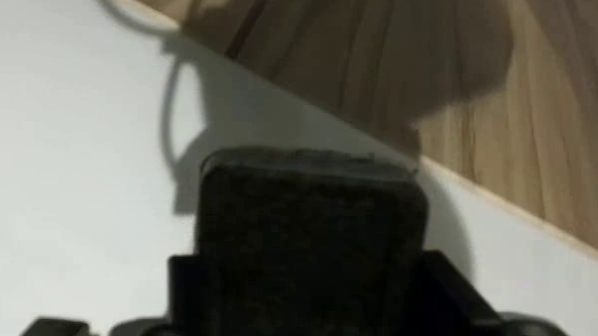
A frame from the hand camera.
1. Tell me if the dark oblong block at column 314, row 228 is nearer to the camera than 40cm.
Yes.
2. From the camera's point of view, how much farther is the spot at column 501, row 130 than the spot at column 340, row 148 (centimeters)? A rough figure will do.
16
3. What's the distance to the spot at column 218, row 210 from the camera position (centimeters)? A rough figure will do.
17
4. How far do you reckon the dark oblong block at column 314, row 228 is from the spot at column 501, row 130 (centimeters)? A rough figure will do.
64
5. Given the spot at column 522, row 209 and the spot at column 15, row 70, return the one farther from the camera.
spot at column 522, row 209
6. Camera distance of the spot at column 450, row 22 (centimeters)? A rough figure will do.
91
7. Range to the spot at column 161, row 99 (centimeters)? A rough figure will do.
56
